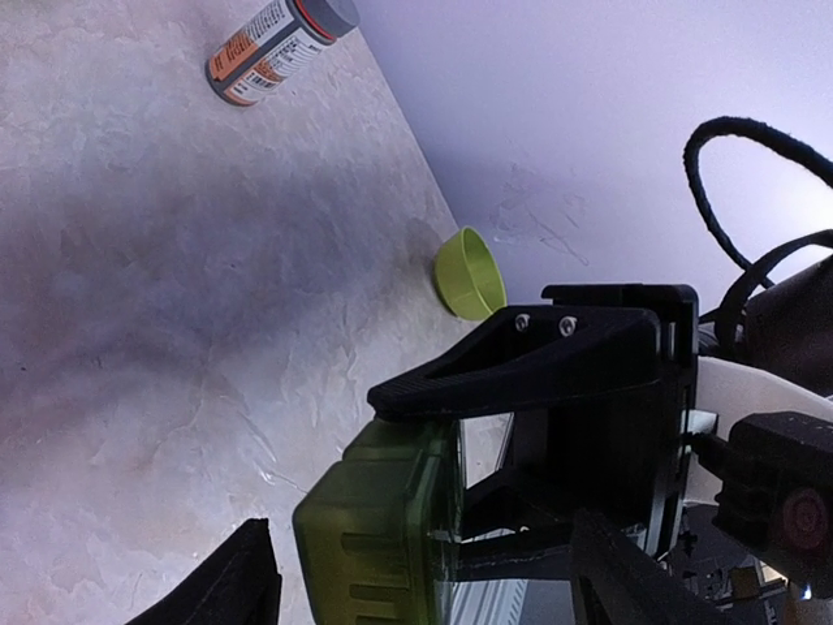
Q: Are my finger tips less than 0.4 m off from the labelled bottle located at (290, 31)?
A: yep
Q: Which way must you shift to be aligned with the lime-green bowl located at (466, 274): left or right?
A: Right, judging by the image.
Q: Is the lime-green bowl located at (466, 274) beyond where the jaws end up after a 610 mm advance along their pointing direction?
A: nope
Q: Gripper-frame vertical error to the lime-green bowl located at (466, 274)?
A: Move the gripper 0.085 m down.
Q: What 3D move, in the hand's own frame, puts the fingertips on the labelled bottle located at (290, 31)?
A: You'd move 0.082 m left, 0.140 m up and 0.244 m forward.
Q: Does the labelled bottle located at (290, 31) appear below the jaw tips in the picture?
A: Nope.
